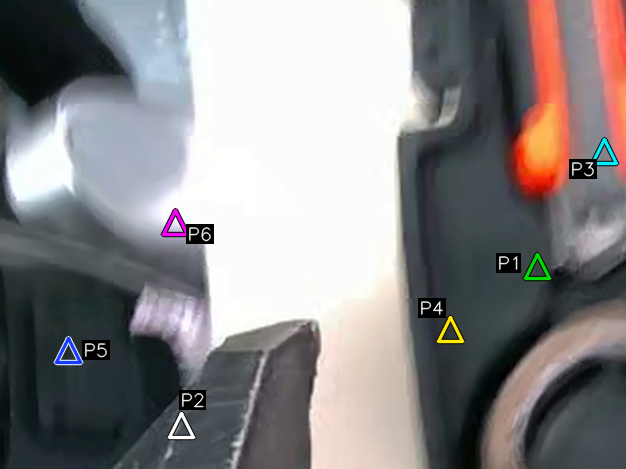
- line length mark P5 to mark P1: 27cm.
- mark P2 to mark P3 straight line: 11cm.
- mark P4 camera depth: 16cm.
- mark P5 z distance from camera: 37cm.
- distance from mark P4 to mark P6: 28cm.
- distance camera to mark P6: 41cm.
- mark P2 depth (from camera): 7cm.
